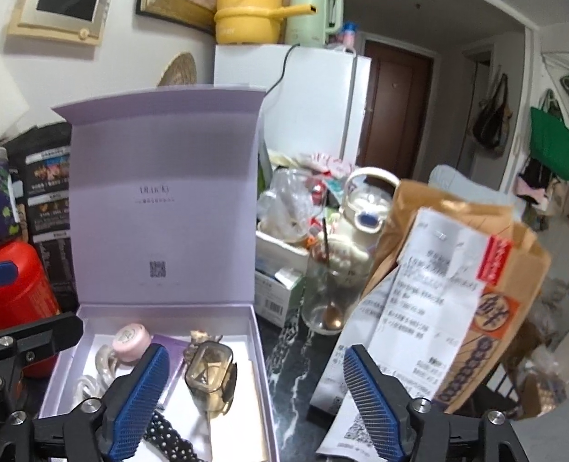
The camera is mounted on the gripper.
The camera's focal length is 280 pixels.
How far is the spoon at pixel (332, 317) from where the picture was taken?
A: 65.0cm
B: 37.2cm
B

ok so the open white box at pixel (263, 416) and the spot at pixel (241, 324), which one is further away from the camera in this shot
A: the spot at pixel (241, 324)
B: the open white box at pixel (263, 416)
A

What distance is there between the polka-dot clip at pixel (175, 446) and the open white box at pixel (263, 416)?
A: 29.7cm
B: 8.7cm
C: 16.1cm
B

Give the depth of the pink round case at pixel (131, 337) relative to the camera.
A: 5.7cm
B: 27.4cm
C: 59.7cm
D: 12.5cm
B

Tell me the distance from the viewpoint to the spot at pixel (53, 281).
A: 15.7cm
B: 27.4cm
B

